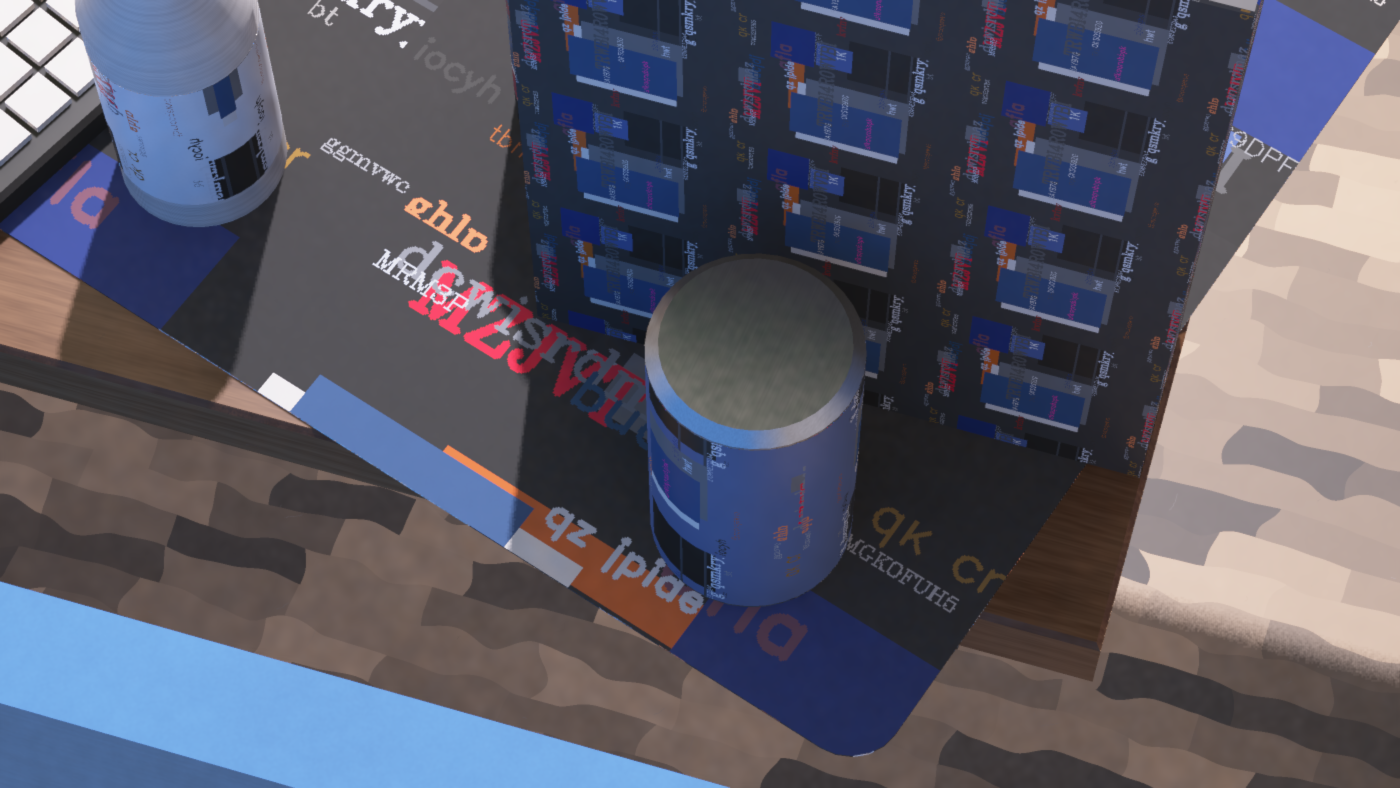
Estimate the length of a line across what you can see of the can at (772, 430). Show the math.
Real span ≈ 6.4 cm
Endpoints: (647, 430), (859, 430)
Span in pixels = 859 - 647 = 212 px
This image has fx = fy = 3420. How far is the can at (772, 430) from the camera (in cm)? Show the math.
Distance from the camera = focal length * real span / span in pixels = 3420 * 6.4 / 212 = 103.2 cm
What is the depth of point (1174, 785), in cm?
182.7
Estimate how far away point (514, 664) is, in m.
1.860
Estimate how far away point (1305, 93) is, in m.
1.198
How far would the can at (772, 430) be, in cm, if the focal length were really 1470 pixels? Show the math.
Distance from the camera = focal length * real span / span in pixels = 1470 * 6.4 / 212 = 44.4 cm
